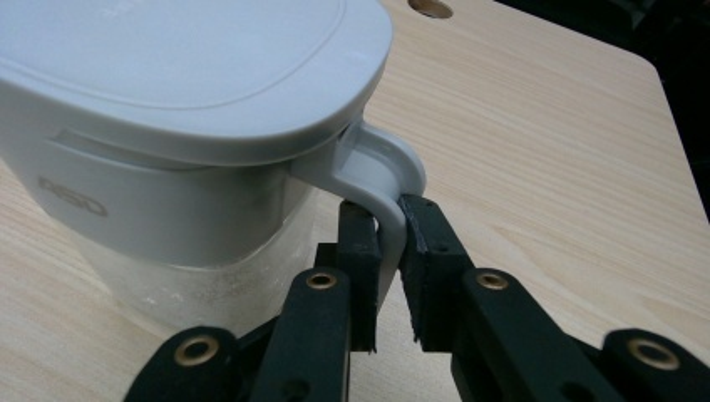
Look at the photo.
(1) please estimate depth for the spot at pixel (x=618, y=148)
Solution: 11.1 inches from the camera.
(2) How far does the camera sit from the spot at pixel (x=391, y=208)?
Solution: 3.5 inches or so.
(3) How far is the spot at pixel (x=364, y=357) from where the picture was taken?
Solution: It's roughly 5.9 inches from the lens.
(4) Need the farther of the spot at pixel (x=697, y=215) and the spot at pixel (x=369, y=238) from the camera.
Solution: I think the spot at pixel (x=697, y=215).
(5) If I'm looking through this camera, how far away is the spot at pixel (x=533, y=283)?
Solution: Its depth is about 7.4 inches.
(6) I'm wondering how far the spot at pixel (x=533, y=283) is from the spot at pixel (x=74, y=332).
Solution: Estimated: 8.1 inches.
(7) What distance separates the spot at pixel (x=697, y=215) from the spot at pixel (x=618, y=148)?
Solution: Just about 2.7 inches.
